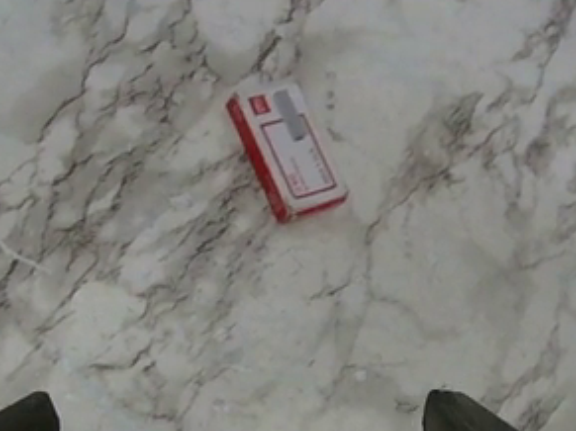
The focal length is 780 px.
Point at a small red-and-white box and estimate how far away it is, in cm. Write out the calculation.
Position in the image: (278, 133)
Edge pixels: (257, 85), (314, 211)
Apparent size = √((314 - 257)² + (211 - 85)²) = 138 px
True size ≈ 7.1 cm
Depth = focal length × true size / apparent size = 780 × 7.1 / 138 = 40.1 cm
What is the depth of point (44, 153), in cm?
35.7
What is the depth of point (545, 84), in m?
0.492
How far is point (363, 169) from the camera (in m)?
0.422
